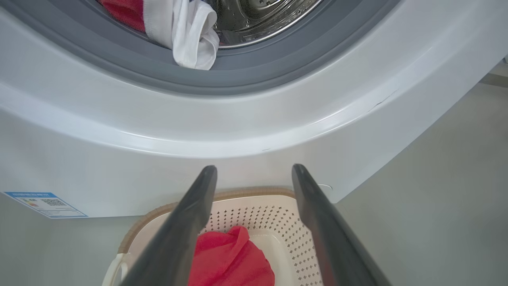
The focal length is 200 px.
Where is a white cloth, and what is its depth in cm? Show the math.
Location: (179, 20)
Opposite edges: (147, 34), (217, 34)
Span in the image = 217 - 147 = 70 px
Real span ~ 6.6 cm
Depth = focal length * real span / span in the image = 200 * 6.6 / 70 = 18.9 cm
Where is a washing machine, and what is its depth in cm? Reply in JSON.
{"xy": [332, 80], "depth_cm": 18.9}
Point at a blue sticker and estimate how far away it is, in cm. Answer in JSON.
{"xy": [43, 201], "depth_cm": 30.3}
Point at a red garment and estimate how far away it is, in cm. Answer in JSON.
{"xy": [230, 262], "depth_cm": 28.5}
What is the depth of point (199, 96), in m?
0.191
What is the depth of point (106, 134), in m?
0.206
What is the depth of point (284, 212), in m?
0.342
